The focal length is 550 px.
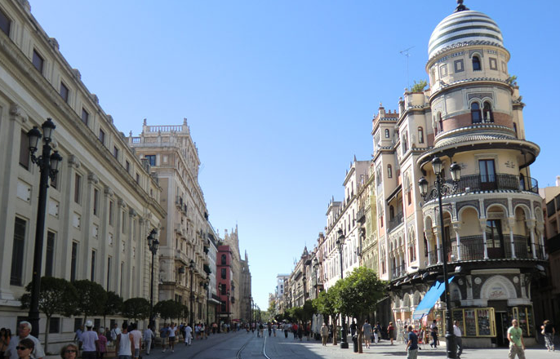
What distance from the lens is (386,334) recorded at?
50770 mm

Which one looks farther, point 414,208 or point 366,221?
point 366,221

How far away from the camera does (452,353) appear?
19.1m

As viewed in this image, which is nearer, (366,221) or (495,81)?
(495,81)

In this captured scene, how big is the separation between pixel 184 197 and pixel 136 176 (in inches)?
828

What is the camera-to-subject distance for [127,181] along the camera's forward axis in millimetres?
41022

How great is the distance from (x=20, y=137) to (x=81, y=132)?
7.20 m

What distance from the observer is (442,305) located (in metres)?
35.4

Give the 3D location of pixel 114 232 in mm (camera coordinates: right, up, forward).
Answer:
(-11691, -3723, 38632)

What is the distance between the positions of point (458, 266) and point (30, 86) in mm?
26139

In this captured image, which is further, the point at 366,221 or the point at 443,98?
the point at 366,221

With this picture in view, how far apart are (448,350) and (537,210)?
19.5m

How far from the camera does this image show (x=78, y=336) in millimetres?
18911

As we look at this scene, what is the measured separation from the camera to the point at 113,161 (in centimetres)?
3642

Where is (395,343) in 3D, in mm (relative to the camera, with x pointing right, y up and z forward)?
(8641, -12252, 41329)

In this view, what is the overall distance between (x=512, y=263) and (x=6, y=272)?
27780 millimetres

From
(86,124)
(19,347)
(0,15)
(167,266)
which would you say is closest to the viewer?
(19,347)

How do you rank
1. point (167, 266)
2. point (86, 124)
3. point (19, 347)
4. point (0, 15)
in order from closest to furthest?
point (19, 347) → point (0, 15) → point (86, 124) → point (167, 266)

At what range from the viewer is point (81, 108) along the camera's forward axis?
3126 centimetres

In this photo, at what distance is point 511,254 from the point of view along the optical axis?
112 ft

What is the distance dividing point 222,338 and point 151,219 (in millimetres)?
20350

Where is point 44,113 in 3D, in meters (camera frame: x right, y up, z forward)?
(-10.90, 3.08, 25.20)

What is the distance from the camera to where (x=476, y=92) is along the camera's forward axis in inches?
1455
